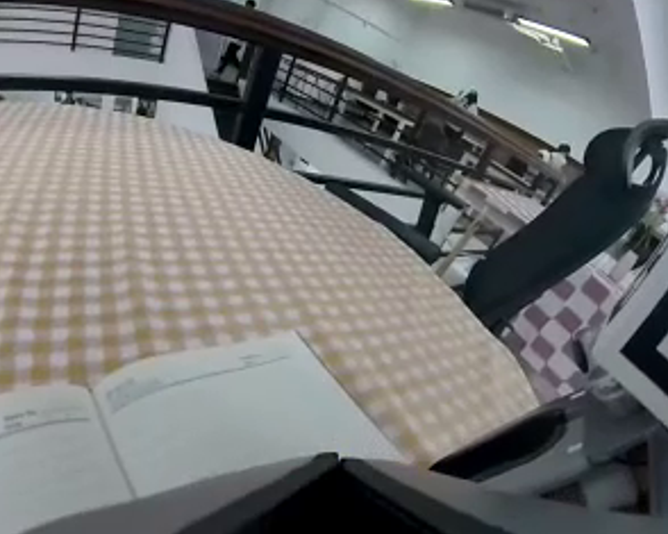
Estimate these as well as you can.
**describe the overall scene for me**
A tilted, wide-angle indoor view over a table with a checked tablecloth and an open book near the camera. Dark railings run behind the table, with a cluttered area of tables and other furniture beyond them. A black padded object and part of a black-and-white marker are on the right.

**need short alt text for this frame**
An open book on a checked tablecloth, with dark railings and a bright indoor space behind.

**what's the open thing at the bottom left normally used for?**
Writing or reading notes

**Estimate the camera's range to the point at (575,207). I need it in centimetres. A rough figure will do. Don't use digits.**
sixty-four centimetres

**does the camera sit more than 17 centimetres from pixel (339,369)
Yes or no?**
yes

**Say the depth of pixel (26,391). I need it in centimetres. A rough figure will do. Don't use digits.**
fifteen centimetres

